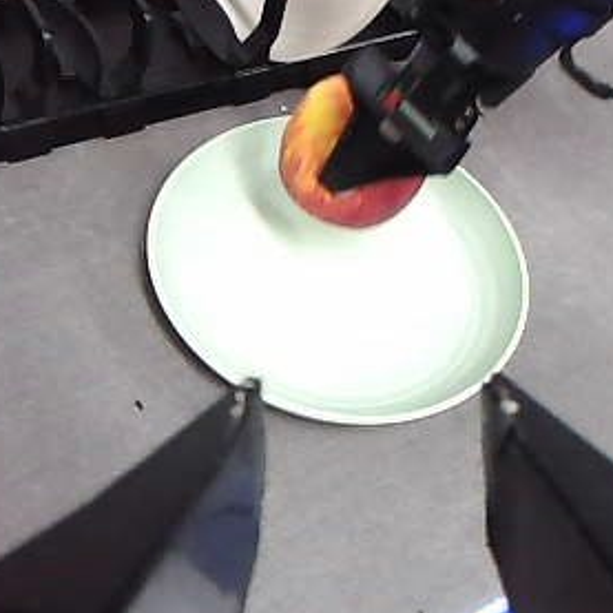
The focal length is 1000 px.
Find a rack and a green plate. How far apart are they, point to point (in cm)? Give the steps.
Rack: at (29, 74), depth ≈ 55.2 cm
Green plate: at (229, 284), depth ≈ 51.6 cm
Difference across the image ≈ 16.0 cm
Depth difference = 55.2 - 51.6 = 3.6 cm
Total distance = √(difference across the image² + depth difference²) = √(16.0² + 3.6²) = 16.4 cm
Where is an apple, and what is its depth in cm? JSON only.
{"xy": [315, 142], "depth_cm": 47.7}
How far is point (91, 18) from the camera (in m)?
0.61
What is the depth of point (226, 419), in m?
0.12
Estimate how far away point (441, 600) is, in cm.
43.9
